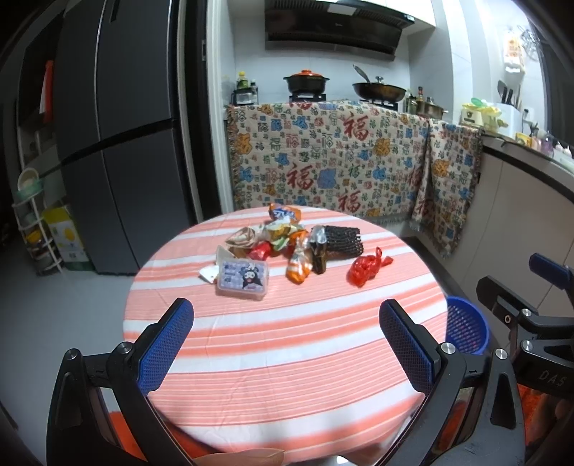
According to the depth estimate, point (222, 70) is 69 cm from the camera.
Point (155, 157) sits 75 cm from the camera.
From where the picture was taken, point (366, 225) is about 58 cm away.
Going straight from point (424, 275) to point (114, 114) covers 120 cm.
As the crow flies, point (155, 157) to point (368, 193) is 95 cm.
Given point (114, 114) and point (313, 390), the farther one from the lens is point (114, 114).
